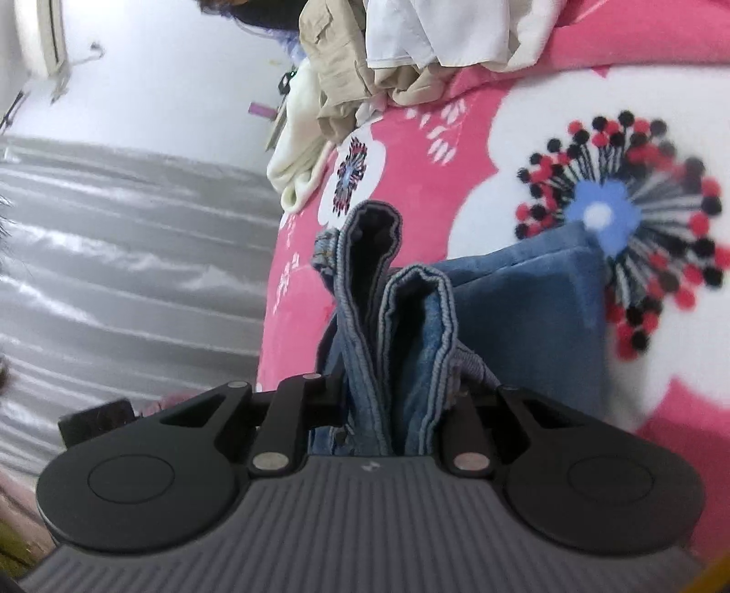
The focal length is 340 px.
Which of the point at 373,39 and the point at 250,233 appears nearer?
the point at 373,39

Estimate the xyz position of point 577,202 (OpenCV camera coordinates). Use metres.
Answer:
(0.110, -0.042, 0.152)

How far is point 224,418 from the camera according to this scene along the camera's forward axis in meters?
0.07

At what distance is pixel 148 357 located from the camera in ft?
4.43

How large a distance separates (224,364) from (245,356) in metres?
0.13

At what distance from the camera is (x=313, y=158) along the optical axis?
686 mm

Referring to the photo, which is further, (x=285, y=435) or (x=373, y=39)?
(x=373, y=39)

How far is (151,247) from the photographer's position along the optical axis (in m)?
1.46

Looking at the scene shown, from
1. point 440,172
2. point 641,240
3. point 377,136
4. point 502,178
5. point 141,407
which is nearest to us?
point 641,240

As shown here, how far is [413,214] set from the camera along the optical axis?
0.30 m

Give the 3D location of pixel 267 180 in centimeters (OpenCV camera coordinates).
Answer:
(-58.9, -56.9, 181.0)

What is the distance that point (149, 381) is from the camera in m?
1.33

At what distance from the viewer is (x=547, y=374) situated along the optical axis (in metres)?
0.12

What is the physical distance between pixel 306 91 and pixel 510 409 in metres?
0.67

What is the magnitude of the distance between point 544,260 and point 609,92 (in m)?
0.11

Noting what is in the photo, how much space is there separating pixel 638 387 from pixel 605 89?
0.16m

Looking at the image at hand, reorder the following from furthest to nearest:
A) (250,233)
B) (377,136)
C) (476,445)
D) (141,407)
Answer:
(250,233) → (141,407) → (377,136) → (476,445)

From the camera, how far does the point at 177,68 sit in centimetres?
142.4

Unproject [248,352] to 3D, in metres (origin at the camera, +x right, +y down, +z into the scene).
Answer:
(-0.597, 0.355, 1.562)

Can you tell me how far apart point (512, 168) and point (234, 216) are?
1684 mm

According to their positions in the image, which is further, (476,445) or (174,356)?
(174,356)

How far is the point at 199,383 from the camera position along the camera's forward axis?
58.80 inches

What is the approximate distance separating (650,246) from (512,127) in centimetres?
13.2
